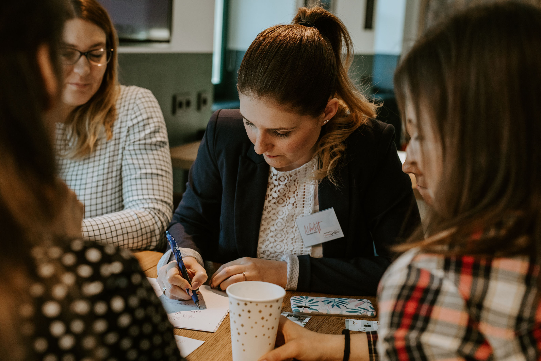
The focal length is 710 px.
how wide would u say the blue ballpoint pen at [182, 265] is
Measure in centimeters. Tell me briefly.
It's about 1 cm across.
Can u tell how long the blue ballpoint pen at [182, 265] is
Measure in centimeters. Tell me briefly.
Around 15 cm long.
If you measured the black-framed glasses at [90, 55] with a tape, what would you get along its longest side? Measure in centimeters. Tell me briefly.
Probably 12 cm.
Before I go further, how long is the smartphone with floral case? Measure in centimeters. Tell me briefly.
Looks like 15 cm.
